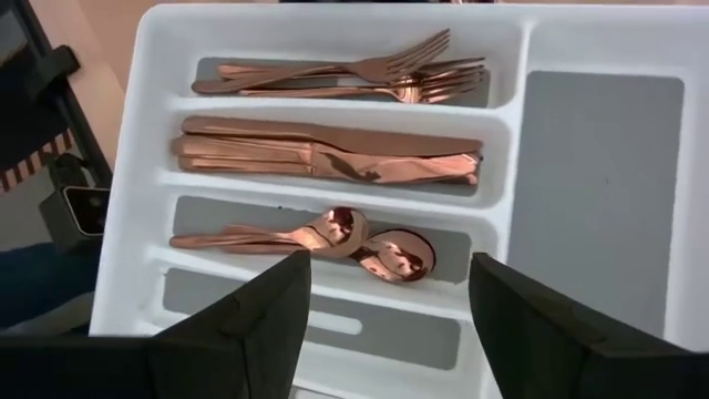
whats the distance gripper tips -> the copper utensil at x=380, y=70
~184 millimetres.
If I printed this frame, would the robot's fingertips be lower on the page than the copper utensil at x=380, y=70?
Yes.
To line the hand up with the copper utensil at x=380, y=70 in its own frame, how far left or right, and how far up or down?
7 millimetres right, 53 millimetres up.
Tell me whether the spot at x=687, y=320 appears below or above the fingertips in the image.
Below.
